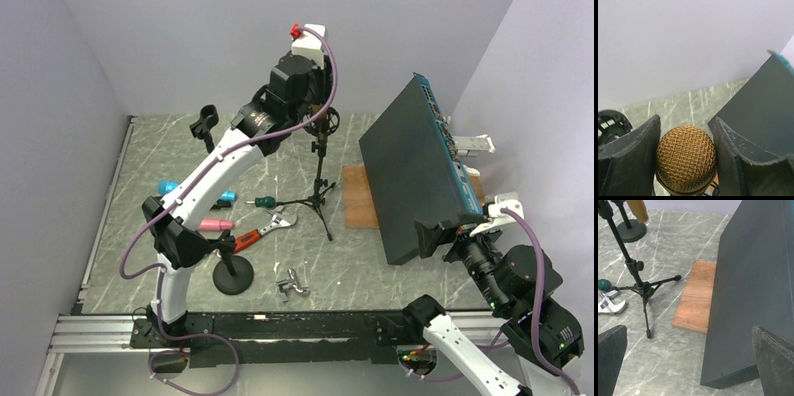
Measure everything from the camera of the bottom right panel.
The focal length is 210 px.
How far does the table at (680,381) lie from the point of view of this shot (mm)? 463
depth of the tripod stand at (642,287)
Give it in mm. 527
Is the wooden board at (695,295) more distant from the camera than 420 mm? yes
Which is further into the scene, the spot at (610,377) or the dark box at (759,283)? dark box at (759,283)
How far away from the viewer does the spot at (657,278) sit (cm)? 62.9
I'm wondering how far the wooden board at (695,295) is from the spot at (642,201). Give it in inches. 10.1
